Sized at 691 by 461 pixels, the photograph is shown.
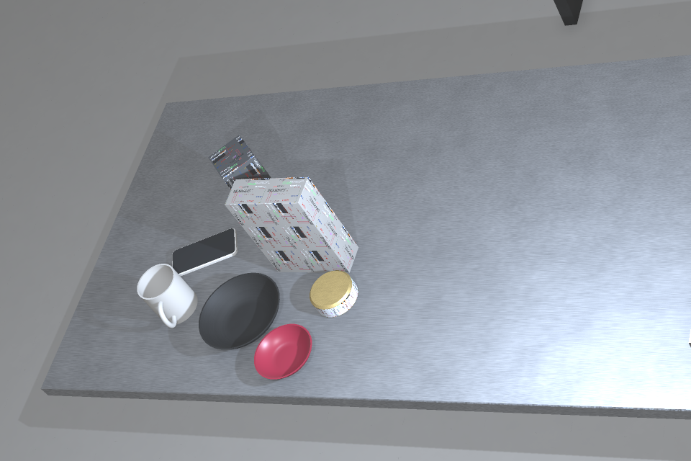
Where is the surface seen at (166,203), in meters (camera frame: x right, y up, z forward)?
(-0.372, 0.056, 2.949)

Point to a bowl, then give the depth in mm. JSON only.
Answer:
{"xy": [283, 351], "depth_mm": 2555}

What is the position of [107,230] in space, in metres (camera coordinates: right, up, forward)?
(-0.672, -0.001, 3.998)

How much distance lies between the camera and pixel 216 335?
2.638 meters

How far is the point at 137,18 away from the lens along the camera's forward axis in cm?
457.6

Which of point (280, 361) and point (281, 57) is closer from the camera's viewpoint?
point (280, 361)

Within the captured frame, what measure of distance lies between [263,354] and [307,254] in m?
0.200

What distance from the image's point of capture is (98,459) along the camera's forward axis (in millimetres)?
3485

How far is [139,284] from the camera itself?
2.701 metres

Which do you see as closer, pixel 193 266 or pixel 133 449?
pixel 193 266

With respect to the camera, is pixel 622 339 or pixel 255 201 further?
pixel 255 201

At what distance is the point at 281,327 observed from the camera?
2563 mm

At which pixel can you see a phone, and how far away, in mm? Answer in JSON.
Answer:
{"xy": [205, 252], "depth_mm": 2795}

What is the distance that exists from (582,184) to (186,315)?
79.1 cm

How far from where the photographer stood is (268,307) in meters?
2.637

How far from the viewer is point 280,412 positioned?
3.327m

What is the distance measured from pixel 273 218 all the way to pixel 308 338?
0.732ft

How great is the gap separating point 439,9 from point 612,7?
1.706 ft

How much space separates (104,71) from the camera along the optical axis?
4.475m
